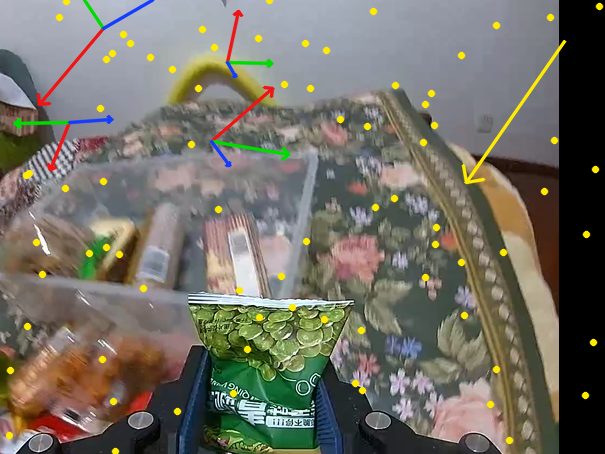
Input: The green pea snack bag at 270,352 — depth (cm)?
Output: 9.6
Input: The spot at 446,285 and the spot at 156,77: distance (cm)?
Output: 144.4
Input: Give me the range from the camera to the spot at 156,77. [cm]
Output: 130.9
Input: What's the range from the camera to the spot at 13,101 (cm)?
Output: 108.5
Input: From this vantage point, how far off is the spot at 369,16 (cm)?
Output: 113.4
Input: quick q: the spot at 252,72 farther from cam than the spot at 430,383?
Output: Yes.
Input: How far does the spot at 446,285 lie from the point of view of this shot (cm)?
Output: 23.5
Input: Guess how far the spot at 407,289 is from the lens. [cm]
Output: 23.8
